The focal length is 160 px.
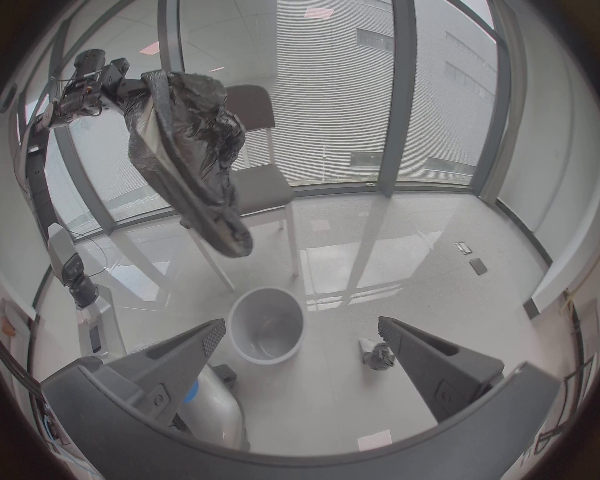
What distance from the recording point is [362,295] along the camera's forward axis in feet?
2.295

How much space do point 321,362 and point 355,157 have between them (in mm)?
1371

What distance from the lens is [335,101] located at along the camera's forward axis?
2.903 feet

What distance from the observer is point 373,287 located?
0.721m

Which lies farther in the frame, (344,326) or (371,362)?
(344,326)

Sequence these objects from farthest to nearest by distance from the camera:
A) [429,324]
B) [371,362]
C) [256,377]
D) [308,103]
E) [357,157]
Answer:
[357,157]
[308,103]
[429,324]
[256,377]
[371,362]

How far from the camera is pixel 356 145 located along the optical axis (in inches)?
44.15

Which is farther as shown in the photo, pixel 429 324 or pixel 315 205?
pixel 315 205

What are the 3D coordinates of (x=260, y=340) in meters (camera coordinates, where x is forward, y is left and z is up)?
(0.574, 0.159, -0.398)

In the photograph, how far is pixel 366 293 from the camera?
70.3 centimetres

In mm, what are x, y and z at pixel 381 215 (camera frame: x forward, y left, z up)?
(1113, -606, 187)

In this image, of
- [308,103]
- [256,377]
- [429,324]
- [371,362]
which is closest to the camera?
[371,362]

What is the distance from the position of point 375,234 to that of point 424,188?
0.985 metres

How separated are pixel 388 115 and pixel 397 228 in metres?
0.880

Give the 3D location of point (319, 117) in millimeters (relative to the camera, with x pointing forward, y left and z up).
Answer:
(960, -138, 862)

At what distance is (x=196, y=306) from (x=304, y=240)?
69.4 cm

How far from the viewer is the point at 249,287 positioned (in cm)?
76.1

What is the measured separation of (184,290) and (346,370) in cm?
87.0

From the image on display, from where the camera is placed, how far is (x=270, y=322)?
62.1cm

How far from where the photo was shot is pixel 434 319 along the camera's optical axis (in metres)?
0.564

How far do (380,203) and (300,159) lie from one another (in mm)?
732

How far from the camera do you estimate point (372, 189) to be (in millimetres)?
1324

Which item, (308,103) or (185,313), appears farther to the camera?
(308,103)
